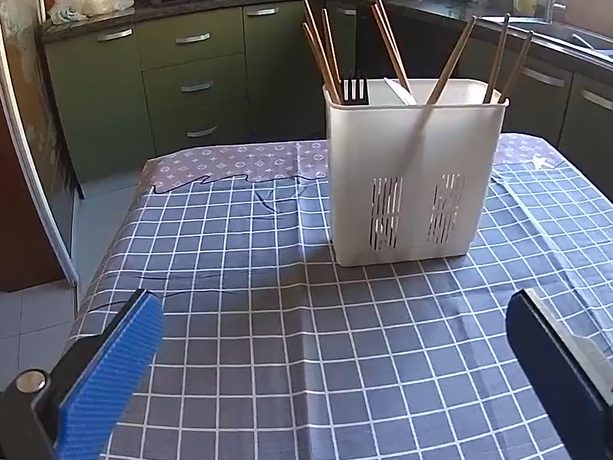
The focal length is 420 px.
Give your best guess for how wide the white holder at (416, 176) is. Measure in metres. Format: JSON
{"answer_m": 0.138}
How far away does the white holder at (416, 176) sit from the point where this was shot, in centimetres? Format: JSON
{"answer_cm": 33.1}
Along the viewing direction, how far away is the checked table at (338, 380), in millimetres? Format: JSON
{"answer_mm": 277}
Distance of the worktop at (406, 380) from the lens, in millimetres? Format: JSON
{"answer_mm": 275}
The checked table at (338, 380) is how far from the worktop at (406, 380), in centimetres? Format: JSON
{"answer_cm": 4.9}
